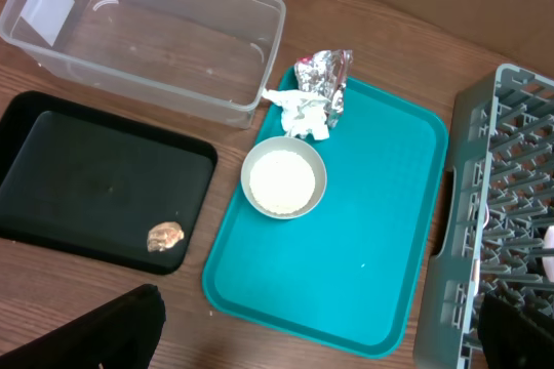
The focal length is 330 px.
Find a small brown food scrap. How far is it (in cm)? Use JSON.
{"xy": [164, 235], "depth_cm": 44.5}
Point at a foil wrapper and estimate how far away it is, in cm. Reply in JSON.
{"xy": [322, 68], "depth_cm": 53.2}
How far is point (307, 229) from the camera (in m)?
0.506
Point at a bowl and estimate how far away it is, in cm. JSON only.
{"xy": [290, 144], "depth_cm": 49.6}
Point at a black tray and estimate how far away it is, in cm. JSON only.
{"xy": [101, 175], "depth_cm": 46.2}
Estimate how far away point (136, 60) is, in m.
0.510
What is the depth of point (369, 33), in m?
0.617
